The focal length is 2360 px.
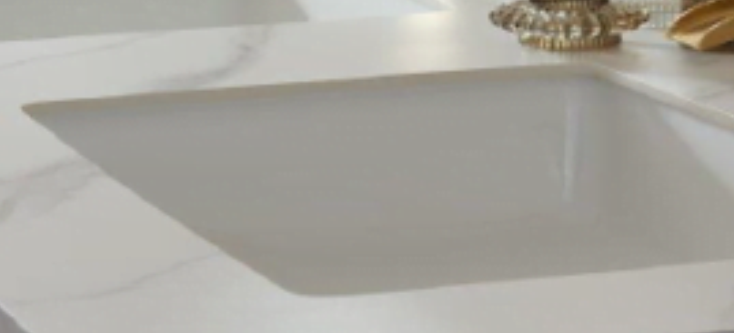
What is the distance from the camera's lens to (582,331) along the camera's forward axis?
975 mm

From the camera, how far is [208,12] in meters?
2.15

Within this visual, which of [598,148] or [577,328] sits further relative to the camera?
[598,148]

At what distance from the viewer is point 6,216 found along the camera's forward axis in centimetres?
119

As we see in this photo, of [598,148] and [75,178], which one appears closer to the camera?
[75,178]

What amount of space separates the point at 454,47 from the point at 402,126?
0.33ft

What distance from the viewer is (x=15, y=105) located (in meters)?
1.43

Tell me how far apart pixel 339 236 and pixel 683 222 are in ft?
0.71

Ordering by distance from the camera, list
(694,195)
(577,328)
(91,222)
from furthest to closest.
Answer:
(694,195), (91,222), (577,328)

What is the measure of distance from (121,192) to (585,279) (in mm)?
282

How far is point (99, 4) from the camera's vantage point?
6.98 ft

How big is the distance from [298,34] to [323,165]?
0.56 ft

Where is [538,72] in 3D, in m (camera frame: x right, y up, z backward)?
(0.11, 0.06, -1.51)

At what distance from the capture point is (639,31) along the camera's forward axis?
1.63 metres

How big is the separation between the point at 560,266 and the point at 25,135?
341 mm

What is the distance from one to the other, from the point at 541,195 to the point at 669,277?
18.3 inches

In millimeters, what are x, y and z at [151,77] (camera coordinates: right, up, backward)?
(-135, 56, -1503)

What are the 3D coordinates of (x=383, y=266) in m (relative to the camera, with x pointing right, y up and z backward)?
(0.01, -0.06, -1.47)

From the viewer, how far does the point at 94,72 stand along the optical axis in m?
1.52

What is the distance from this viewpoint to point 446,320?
39.5 inches

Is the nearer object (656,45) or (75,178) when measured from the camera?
(75,178)

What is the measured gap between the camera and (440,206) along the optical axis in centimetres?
151

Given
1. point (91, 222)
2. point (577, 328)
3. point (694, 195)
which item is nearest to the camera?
point (577, 328)
